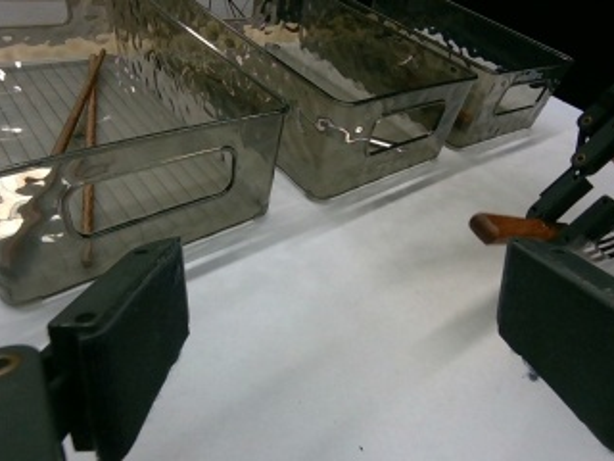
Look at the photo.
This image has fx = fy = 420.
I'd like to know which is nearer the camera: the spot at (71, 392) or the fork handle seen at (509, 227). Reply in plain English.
In the depth comparison of the spot at (71, 392) and the fork handle seen at (509, 227), the closer one is the spot at (71, 392).
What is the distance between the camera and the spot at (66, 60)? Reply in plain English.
From where the picture was taken, the spot at (66, 60) is about 37.1 centimetres away.
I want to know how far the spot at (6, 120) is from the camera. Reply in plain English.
The distance from the camera to the spot at (6, 120) comes out to 29.3 centimetres.
